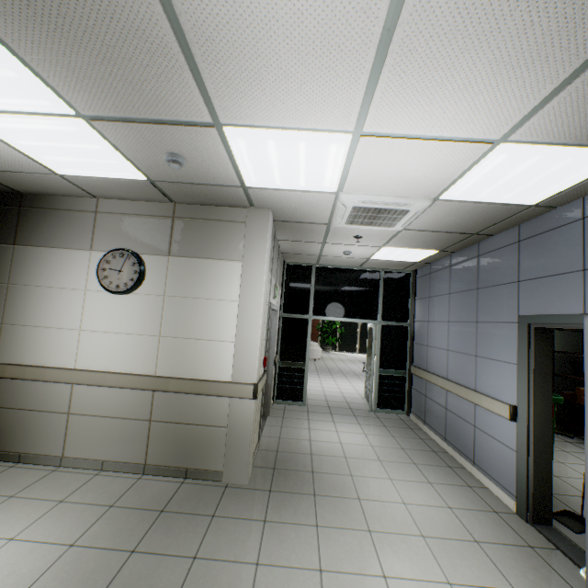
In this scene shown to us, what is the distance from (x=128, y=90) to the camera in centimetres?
184

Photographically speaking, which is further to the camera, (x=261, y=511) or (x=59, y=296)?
(x=59, y=296)

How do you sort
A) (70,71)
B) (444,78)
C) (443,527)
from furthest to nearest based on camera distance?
(443,527)
(70,71)
(444,78)

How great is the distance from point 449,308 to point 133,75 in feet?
17.0

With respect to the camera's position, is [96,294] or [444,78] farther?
[96,294]

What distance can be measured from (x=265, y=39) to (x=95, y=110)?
1398mm

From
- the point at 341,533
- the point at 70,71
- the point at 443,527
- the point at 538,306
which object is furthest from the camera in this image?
the point at 538,306

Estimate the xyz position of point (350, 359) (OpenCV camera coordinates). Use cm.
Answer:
(305, 355, 1588)

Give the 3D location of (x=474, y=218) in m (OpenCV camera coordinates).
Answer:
(2.13, -0.89, 3.47)

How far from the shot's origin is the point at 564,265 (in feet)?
9.52

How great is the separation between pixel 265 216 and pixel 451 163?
2.09 m

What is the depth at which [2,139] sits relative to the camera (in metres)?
2.53

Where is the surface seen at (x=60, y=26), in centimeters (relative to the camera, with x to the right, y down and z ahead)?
(-115, -132, 145)

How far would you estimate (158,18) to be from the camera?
1.37 meters

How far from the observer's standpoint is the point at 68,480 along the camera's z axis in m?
3.21

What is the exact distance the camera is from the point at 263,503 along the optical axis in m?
3.08

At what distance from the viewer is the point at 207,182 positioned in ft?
10.0

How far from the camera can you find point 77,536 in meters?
2.47

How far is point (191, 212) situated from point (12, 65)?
6.77 feet

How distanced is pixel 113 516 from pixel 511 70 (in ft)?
14.5

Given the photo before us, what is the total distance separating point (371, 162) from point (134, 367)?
345 centimetres

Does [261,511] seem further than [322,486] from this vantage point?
No

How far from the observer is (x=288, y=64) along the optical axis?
5.14ft
